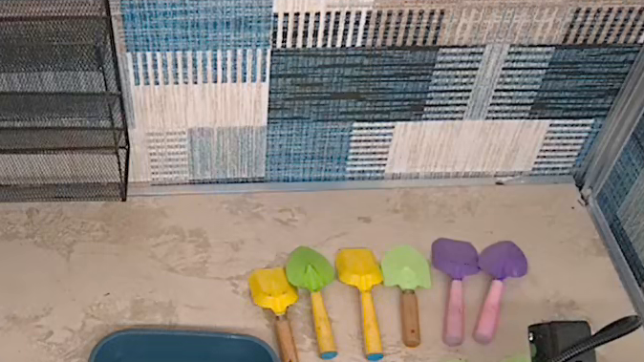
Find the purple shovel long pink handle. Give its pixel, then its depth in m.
(457, 260), 1.112 m
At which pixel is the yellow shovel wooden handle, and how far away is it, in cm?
(272, 288), 107.2 cm
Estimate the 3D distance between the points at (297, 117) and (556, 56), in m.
0.40
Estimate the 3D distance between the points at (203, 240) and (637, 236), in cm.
69.3
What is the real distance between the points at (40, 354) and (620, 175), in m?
0.96
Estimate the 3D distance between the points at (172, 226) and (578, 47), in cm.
67.2
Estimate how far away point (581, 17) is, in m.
1.04
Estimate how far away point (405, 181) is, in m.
1.27
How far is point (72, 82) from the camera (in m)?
1.11
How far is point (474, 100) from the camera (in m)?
1.16
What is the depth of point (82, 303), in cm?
108.7
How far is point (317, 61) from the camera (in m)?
1.09
